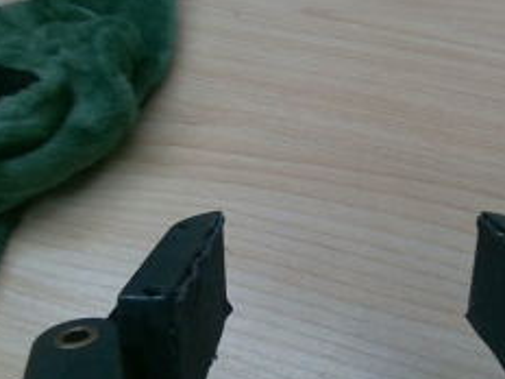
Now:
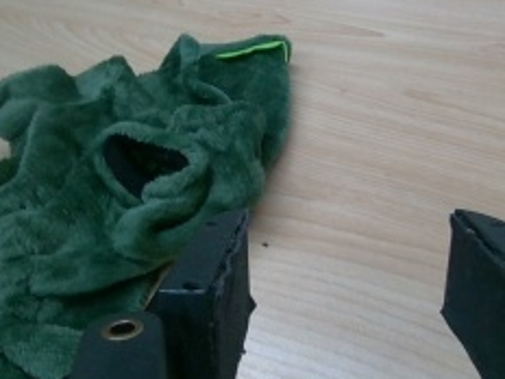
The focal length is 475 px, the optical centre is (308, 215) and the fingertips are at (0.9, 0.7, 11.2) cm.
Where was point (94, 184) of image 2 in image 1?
out of view
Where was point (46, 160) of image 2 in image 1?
out of view
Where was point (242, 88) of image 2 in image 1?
[117, 8]
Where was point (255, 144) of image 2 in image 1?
[121, 59]
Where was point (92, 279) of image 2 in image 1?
out of view
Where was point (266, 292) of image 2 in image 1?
[145, 226]
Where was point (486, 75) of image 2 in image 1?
out of view
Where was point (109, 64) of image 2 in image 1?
out of view
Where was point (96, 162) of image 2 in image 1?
out of view
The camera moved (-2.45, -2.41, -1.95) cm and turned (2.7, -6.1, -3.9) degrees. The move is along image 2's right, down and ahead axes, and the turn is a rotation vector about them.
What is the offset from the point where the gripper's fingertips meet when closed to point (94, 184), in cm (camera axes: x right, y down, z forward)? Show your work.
In image 1: out of view, so can't triangulate
Estimated depth ~ 21.8 cm
Right of the camera = (x - centre x) * depth / focal length = (94 - 308) * 21.8 / 475 = -9.8 cm
Down from the camera = (y - centre y) * depth / focal length = (184 - 215) * 21.8 / 475 = -1.4 cm
From the fingertips = (right, down, depth) - fingertips = (-9.8, -1.4, 21.8) - (0.9, 0.7, 11.2) = (-10.7, -2.1, 10.6) cm
Between the fingers? no
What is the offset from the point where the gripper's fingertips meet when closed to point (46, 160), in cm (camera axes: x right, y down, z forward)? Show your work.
In image 1: out of view, so can't triangulate
Estimated depth ~ 22.7 cm
Right of the camera = (x - centre x) * depth / focal length = (46 - 308) * 22.7 / 475 = -12.5 cm
Down from the camera = (y - centre y) * depth / focal length = (160 - 215) * 22.7 / 475 = -2.6 cm
From the fingertips = (right, down, depth) - fingertips = (-12.5, -2.6, 22.7) - (0.9, 0.7, 11.2) = (-13.4, -3.3, 11.5) cm
Between the fingers? no
